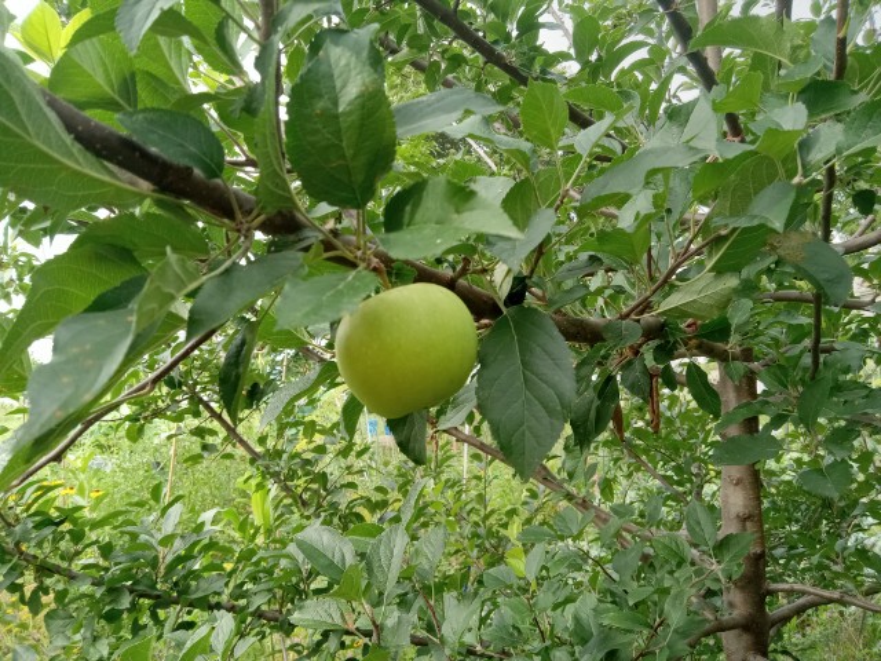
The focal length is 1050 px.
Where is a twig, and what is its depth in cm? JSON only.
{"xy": [112, 406], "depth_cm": 55.3}
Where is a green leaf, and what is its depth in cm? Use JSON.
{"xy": [342, 119], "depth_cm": 45.7}
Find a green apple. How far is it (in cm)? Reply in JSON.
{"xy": [406, 349], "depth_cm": 50.5}
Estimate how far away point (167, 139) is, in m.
0.477
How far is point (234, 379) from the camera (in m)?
0.542
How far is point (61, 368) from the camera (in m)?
0.387
